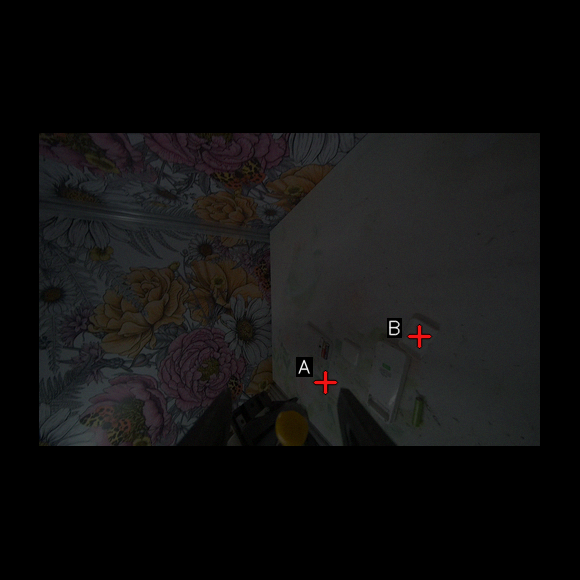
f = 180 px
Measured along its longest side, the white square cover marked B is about 6 cm.
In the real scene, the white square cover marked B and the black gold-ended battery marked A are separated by 29 cm, point to point.
